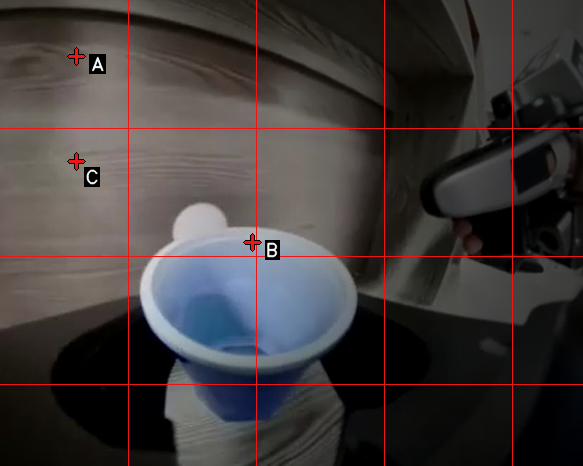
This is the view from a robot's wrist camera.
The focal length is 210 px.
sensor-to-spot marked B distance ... 0.09 m
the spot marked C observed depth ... 0.09 m
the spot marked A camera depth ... 0.06 m
